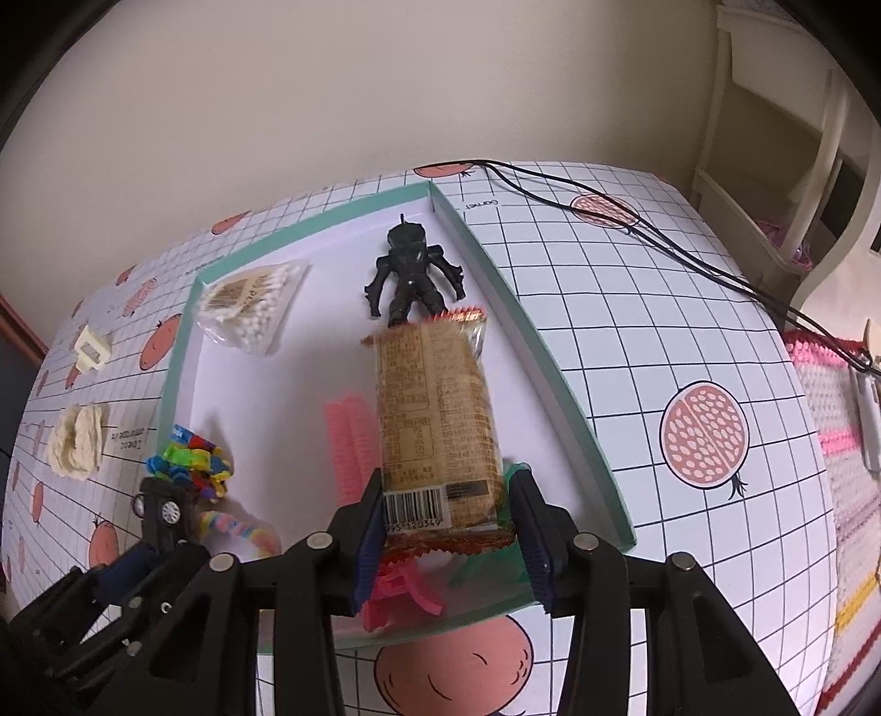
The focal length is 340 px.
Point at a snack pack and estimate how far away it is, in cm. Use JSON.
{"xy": [441, 463], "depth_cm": 10.3}
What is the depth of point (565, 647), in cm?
10.8
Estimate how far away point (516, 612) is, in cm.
12.0
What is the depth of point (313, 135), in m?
0.30
